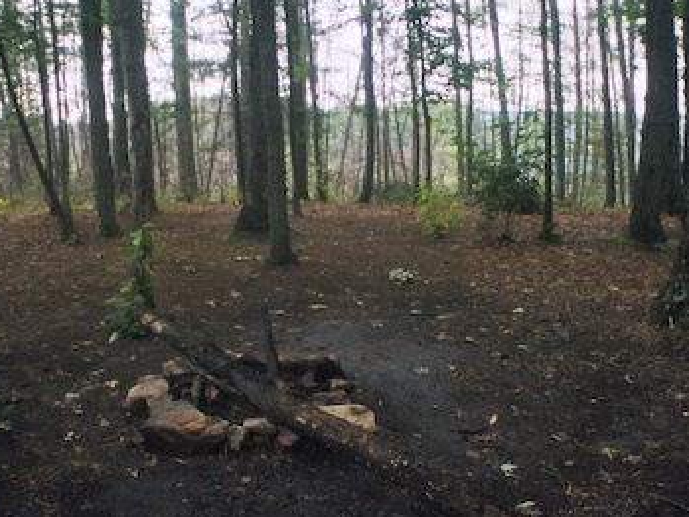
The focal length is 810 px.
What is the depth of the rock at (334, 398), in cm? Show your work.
Opposite edges: (312, 401), (351, 394)
Real size ≈ 31.1 cm
Size in pixels = sqrt((351 - 312)^2 + (401 - 394)^2) = 40 px
Distance from the camera = focal length * real size / size in pixels = 810 * 31.1 / 40 = 629.8 cm
